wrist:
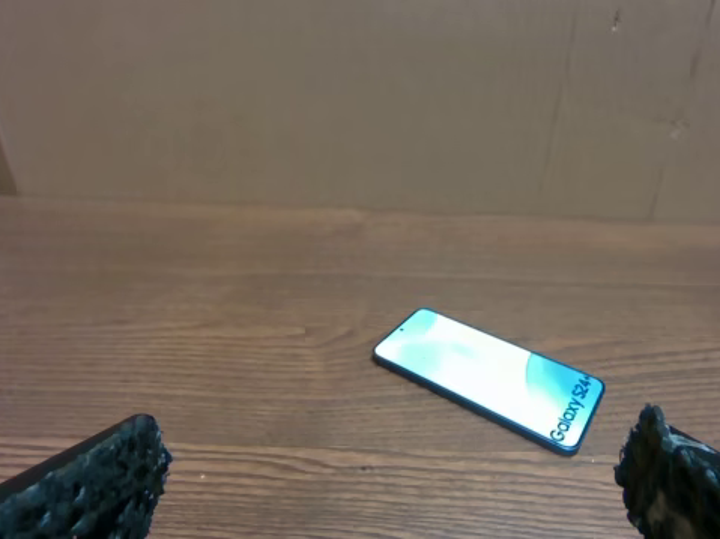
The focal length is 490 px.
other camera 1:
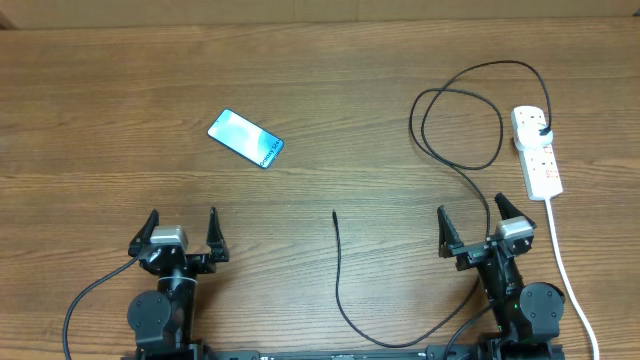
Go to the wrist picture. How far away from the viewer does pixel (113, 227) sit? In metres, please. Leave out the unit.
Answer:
0.590
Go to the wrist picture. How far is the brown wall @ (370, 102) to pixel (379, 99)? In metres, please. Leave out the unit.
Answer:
0.011
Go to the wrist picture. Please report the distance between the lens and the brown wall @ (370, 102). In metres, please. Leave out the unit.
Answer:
0.573
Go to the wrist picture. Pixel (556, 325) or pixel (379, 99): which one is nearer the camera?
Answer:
pixel (556, 325)
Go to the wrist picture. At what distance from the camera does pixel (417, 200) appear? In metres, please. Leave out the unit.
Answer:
0.623
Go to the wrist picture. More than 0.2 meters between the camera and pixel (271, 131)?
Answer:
Yes
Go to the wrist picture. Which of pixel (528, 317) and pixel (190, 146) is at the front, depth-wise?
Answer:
pixel (528, 317)
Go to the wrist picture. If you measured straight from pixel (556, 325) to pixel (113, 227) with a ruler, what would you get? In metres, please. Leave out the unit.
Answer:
0.499
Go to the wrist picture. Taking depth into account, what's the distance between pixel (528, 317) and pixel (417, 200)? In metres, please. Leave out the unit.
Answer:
0.253
